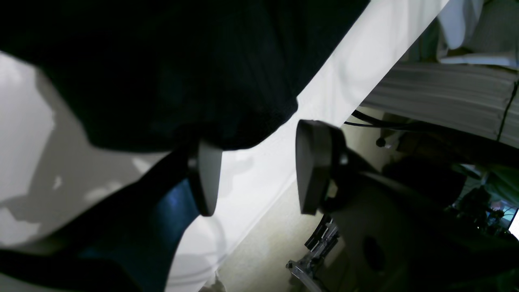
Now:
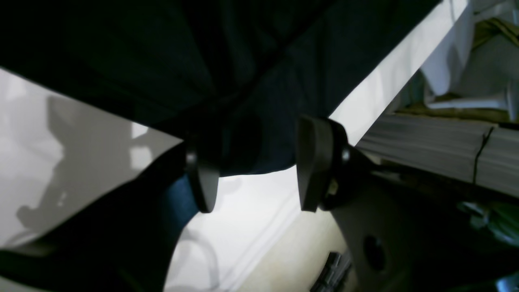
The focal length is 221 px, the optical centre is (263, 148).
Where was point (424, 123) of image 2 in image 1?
[447, 71]
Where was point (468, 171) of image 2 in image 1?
[494, 126]
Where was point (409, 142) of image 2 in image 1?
[426, 93]
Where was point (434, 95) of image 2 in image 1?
[448, 48]
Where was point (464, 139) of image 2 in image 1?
[494, 88]
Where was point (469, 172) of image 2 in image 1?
[494, 127]
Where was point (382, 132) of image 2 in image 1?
[396, 82]
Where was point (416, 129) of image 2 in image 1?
[436, 78]
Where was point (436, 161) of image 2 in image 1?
[456, 115]
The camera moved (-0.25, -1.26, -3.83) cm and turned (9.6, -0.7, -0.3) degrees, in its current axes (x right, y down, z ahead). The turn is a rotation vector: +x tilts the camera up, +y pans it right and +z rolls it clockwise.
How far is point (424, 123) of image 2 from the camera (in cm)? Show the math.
In image 1: (447, 71)
Lens distortion: small
With the camera's turn undone = (447, 71) rotated by (-9.6, 0.7, 0.3) degrees = (444, 111)
Parallax in x = 444 - 424 = 20 px
Pixels from centre = 444 - 263 = 181 px
Depth = (focal length * move right - pixels from centre * move ahead) / parallax = (221 * (-0.25) - 181 * (-3.83)) / 20 = (-55.25 - (-693.23)) / 20 = 637.98 / 20 = 31.9 cm
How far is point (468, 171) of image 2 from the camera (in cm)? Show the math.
In image 1: (494, 126)
Lens distortion: small
With the camera's turn undone = (494, 126) rotated by (-9.6, 0.7, 0.3) degrees = (499, 164)
Parallax in x = 499 - 468 = 31 px
Pixels from centre = 499 - 263 = 236 px
Depth = (focal length * move right - pixels from centre * move ahead) / parallax = (221 * (-0.25) - 236 * (-3.83)) / 31 = (-55.25 - (-903.88)) / 31 = 848.63 / 31 = 27.4 cm
